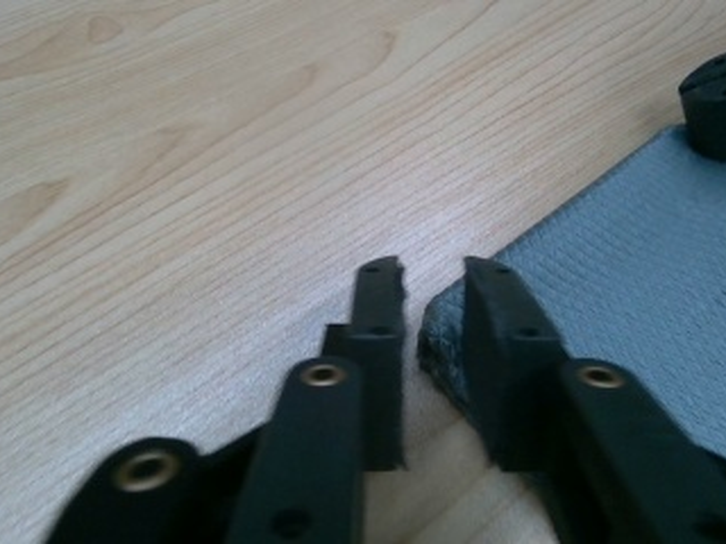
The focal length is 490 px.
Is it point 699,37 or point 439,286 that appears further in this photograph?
point 699,37

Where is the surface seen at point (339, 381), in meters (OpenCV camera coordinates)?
(-0.003, 0.015, 0.069)

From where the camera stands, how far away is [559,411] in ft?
0.226

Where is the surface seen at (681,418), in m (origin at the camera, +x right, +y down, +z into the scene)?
(0.058, 0.027, 0.087)

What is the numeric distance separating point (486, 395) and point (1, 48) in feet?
0.609

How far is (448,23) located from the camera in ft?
0.595

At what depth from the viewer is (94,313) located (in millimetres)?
116

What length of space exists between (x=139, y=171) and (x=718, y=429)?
148 millimetres

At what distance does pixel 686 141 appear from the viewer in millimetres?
145

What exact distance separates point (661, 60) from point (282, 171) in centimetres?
14.6

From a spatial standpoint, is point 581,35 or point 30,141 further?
point 581,35

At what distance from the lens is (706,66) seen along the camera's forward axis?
14.1 cm

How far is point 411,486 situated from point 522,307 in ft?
0.147

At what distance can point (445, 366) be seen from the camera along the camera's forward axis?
0.094 m

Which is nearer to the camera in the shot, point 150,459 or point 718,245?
point 150,459

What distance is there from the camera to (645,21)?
18.8 centimetres

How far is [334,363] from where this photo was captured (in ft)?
0.237

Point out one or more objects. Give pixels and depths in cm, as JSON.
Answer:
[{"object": "cloth", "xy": [686, 261], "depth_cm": 12.6}]
